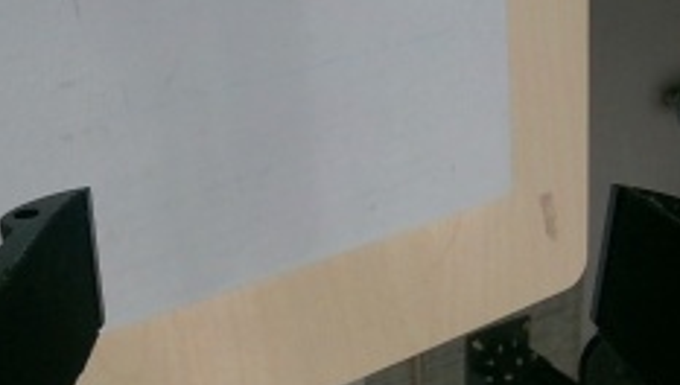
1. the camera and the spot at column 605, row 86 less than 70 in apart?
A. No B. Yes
B
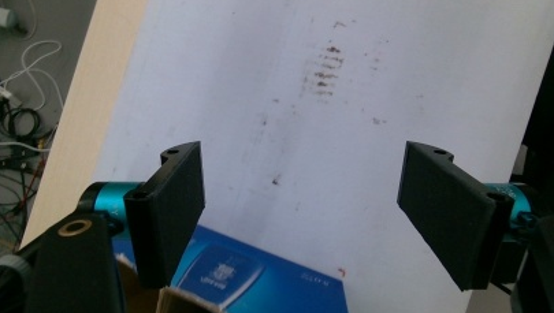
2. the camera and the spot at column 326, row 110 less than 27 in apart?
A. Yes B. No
A
